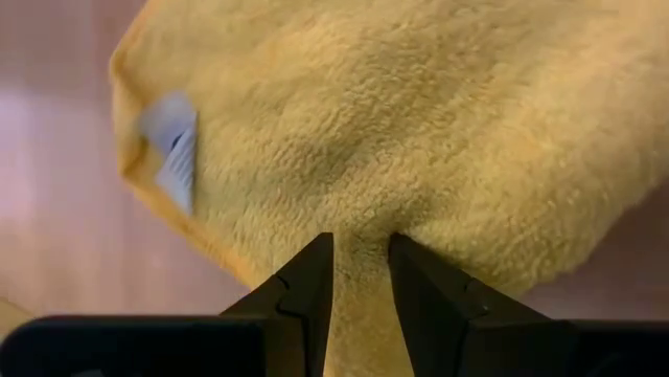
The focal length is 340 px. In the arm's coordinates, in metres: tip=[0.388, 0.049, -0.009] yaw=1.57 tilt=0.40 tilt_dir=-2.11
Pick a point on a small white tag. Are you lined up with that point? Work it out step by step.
Small white tag: pixel (171, 157)
Spot straight below the gripper: (368, 250)
Gap right in the picture ≈ -0.075 m
Gap up in the picture ≈ 0.029 m
Picture right, in the arm's axes = (cos(yaw), sin(yaw)) = (cos(1.57), sin(1.57)) = (0.001, 1.000)
Picture up, in the arm's axes = (-sin(yaw), cos(yaw)) = (-1.000, 0.001)
Move = gap right × picture right + gap up × picture up = -0.075 × (0.001, 1.000) + 0.029 × (-1.000, 0.001) = (-0.029, -0.075) m
Goal = tip + move = (0.388, 0.049) + (-0.029, -0.075) = (0.359, -0.026) m
Distance to move = √((-0.029)² + (-0.075)²) = 0.080 m
Lined up (within 0.02 m)? 0.080 ≥ 0.02, so no
